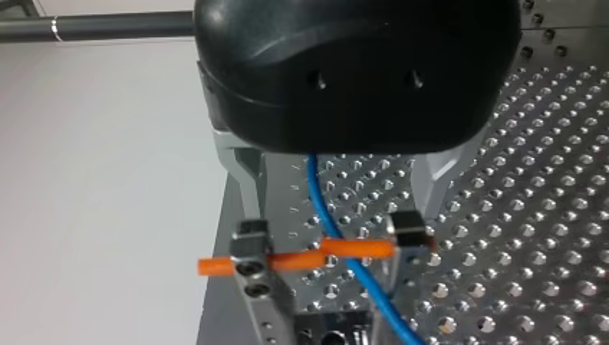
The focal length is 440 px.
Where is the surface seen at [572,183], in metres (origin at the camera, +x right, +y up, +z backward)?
(0.177, 0.002, -0.296)

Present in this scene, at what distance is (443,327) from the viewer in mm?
234

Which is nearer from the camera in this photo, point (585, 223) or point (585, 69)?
point (585, 223)

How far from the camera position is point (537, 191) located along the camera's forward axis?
11.36 inches

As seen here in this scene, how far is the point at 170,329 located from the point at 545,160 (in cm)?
27.0

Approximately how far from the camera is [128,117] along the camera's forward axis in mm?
393

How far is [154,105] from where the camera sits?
403 mm

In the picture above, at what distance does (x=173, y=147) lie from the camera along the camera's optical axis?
36.1 cm

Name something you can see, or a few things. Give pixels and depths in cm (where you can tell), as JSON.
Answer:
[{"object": "orange rod", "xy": [295, 259], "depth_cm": 7.4}, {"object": "cable", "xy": [331, 226]}]

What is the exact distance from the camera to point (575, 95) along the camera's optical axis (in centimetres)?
35.3

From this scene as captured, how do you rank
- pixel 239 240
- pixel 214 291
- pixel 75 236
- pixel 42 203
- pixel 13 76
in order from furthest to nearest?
pixel 13 76 > pixel 42 203 > pixel 75 236 > pixel 214 291 > pixel 239 240

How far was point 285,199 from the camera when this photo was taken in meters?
0.296

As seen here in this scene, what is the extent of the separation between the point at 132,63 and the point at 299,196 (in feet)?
0.911

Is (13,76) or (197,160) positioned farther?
(13,76)

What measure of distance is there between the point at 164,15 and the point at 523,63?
0.409 m

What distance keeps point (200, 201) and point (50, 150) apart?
0.492 ft

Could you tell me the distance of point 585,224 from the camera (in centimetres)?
26.9

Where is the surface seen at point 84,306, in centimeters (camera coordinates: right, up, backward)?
(-13.4, -7.2, -26.0)
